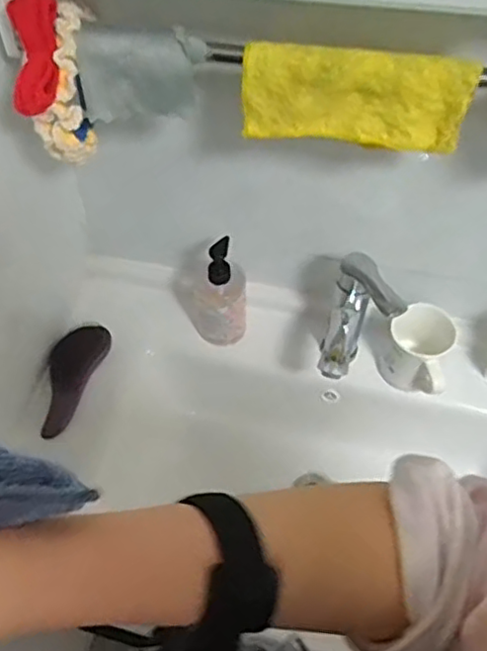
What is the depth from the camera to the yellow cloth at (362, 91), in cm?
59.6
